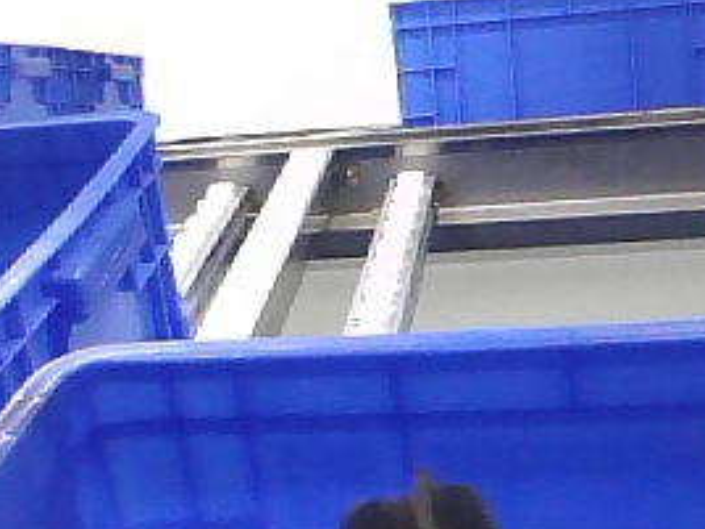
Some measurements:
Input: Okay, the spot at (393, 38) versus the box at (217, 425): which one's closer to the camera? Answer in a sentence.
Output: Of the box at (217, 425) and the spot at (393, 38), the one nearer the lens is the box at (217, 425).
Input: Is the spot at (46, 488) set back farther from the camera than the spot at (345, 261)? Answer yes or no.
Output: no
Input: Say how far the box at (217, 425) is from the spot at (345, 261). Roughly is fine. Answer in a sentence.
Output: A string stretched from the box at (217, 425) to the spot at (345, 261) would measure 64 cm.
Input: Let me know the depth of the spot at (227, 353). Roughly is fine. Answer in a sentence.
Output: The spot at (227, 353) appears at a camera distance of 52 cm.
